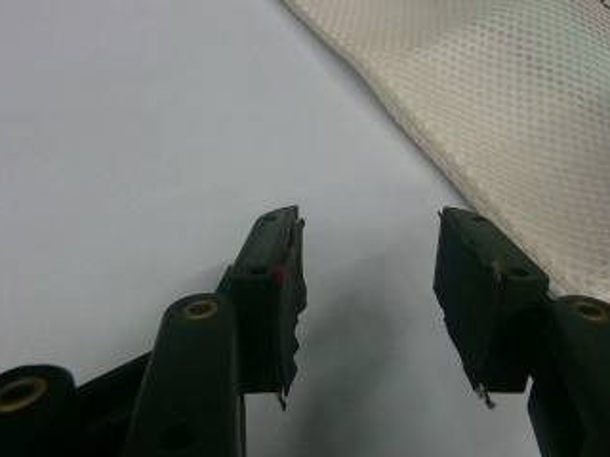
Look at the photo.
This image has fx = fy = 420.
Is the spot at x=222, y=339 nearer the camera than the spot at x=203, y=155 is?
yes
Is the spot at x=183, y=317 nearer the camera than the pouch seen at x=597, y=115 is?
yes
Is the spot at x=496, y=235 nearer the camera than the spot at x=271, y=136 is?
yes
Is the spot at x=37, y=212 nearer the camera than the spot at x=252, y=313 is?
no
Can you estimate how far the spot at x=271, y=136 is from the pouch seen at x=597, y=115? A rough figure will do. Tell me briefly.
Around 134 mm, point to point.
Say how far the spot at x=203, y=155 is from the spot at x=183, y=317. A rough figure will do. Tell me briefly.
Close to 99 mm.
